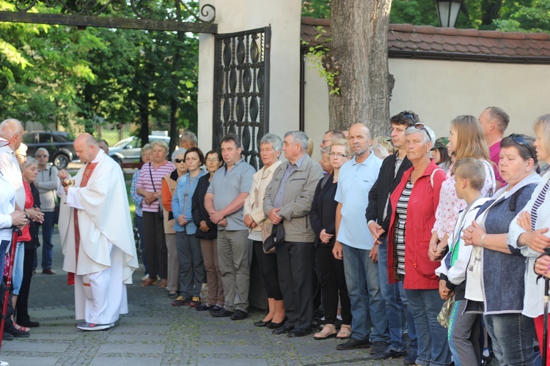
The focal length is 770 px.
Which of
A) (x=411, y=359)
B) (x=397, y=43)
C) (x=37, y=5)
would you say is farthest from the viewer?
(x=37, y=5)

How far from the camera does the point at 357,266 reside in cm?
718

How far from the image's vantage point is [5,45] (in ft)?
55.7

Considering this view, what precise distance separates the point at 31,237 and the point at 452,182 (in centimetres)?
493

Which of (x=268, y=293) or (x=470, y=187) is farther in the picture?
(x=268, y=293)

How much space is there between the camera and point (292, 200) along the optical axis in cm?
795

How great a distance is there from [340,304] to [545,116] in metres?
3.78

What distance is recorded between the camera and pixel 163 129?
42125 millimetres

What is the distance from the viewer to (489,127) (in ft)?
22.8

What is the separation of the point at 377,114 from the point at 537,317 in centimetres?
514

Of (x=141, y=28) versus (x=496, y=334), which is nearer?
(x=496, y=334)

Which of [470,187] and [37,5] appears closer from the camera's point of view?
[470,187]

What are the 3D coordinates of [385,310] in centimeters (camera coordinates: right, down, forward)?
(100, 116, 704)

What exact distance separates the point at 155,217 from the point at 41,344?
12.5 feet

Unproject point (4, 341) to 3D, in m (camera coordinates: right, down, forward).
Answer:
(-2.66, 1.56, 7.63)

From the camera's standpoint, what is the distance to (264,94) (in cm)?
923

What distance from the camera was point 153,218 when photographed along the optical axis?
1114cm

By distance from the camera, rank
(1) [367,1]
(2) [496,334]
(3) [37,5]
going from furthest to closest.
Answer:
(3) [37,5] → (1) [367,1] → (2) [496,334]

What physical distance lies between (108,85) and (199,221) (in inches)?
807

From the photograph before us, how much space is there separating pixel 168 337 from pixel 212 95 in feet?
12.5

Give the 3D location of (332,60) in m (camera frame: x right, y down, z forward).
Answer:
(0.71, -1.51, 9.49)

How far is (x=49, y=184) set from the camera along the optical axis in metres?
12.1

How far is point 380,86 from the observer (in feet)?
31.2
